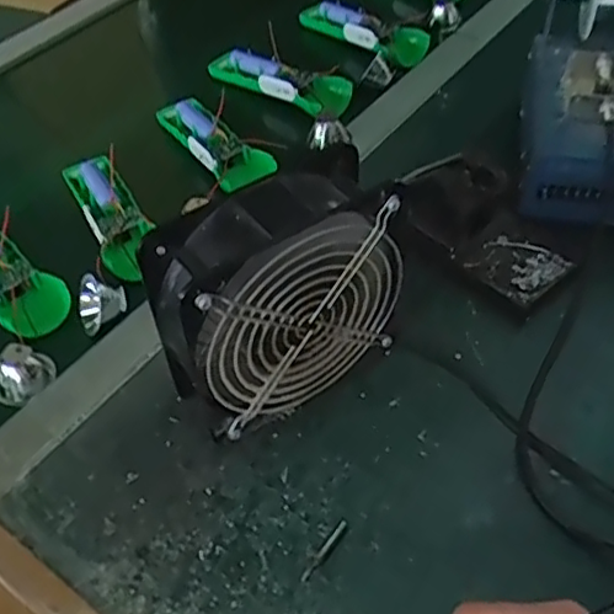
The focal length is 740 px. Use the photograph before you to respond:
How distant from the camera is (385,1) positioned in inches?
26.31

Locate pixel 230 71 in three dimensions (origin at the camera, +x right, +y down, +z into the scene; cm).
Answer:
(-6.5, -20.1, 62.9)

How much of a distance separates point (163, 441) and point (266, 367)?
0.090 m

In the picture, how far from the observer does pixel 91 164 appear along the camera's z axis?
575mm

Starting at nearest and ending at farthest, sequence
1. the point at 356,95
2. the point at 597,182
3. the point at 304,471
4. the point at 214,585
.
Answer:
the point at 214,585, the point at 304,471, the point at 597,182, the point at 356,95

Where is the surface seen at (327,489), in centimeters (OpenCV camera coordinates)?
(1.2, 10.8, 43.7)

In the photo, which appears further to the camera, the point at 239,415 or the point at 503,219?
the point at 503,219

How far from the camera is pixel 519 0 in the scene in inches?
20.41

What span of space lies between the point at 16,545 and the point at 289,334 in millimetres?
192

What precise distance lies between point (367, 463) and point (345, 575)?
6.8 cm

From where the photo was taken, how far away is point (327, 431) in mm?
461

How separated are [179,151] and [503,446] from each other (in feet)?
1.124

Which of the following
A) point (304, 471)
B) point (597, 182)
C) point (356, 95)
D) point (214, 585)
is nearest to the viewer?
point (214, 585)

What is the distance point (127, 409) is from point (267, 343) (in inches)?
4.79

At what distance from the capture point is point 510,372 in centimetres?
47.5

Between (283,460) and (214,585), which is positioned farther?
(283,460)

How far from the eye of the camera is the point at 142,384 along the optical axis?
478 millimetres

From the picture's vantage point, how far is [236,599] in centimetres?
39.7

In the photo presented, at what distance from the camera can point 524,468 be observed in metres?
0.440

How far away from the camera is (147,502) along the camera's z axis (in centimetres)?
43.2

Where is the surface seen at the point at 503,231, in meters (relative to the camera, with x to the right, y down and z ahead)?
(0.138, -0.053, 0.519)

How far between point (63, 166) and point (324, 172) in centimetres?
26.6

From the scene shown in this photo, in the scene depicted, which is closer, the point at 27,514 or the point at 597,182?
the point at 27,514
